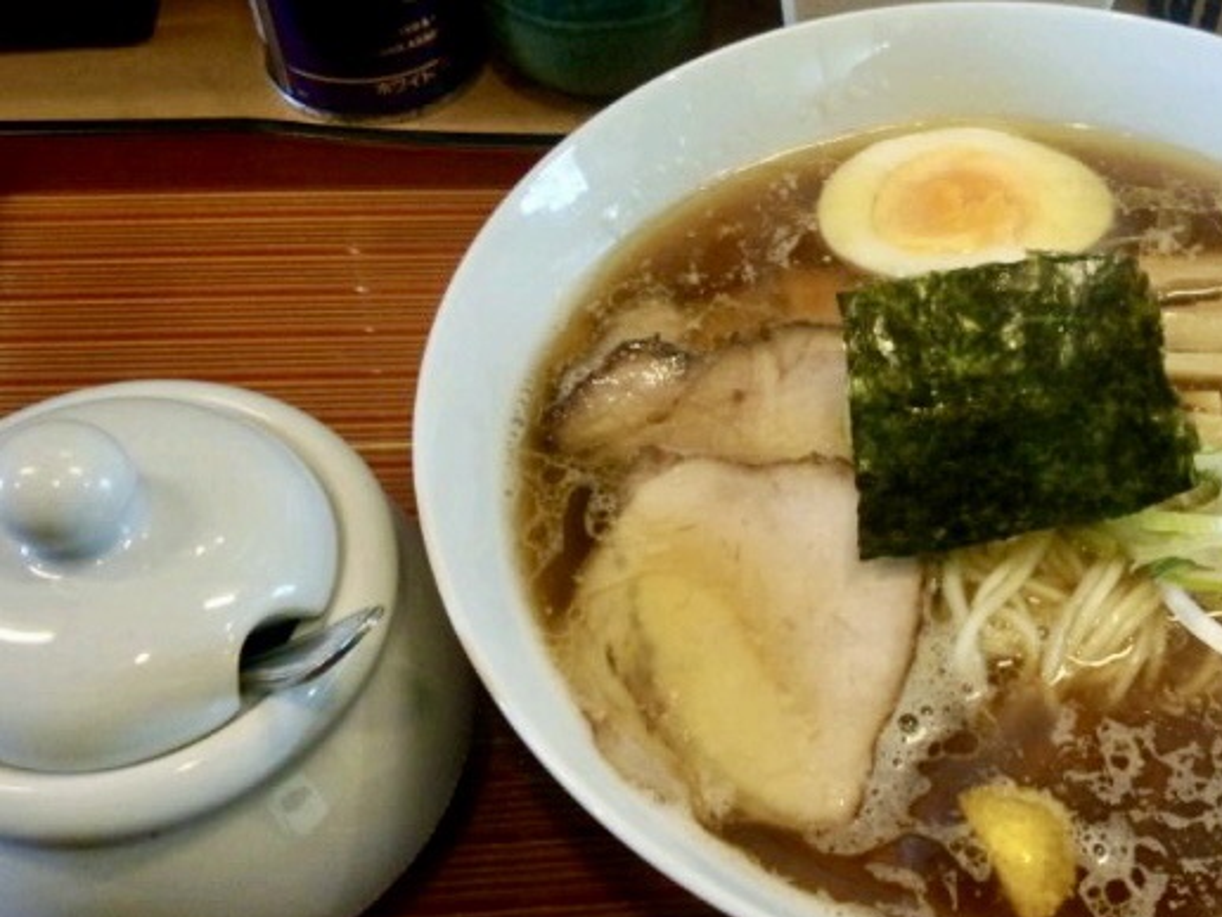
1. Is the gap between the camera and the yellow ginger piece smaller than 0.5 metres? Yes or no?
Yes.
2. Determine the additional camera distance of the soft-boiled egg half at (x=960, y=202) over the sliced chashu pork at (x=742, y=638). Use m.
Approx. 0.074 metres.
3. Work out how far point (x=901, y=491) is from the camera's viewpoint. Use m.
Approx. 0.343 metres.
